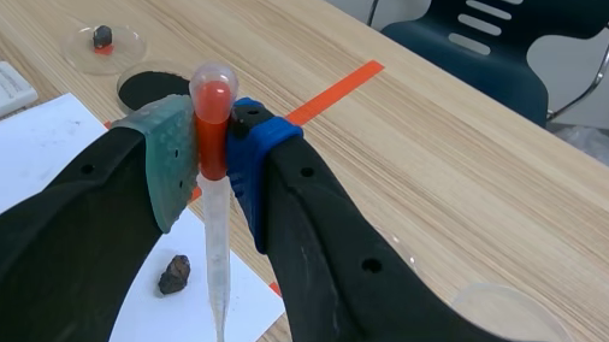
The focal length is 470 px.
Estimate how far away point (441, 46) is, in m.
1.20
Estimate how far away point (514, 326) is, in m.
0.36
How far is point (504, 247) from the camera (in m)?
0.42
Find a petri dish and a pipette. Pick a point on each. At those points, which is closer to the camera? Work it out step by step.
Petri dish: at (111, 60), depth ≈ 52.2 cm
Pipette: at (213, 84), depth ≈ 11.8 cm
Comparison: 11.8 < 52.2
Closer to the camera: pipette
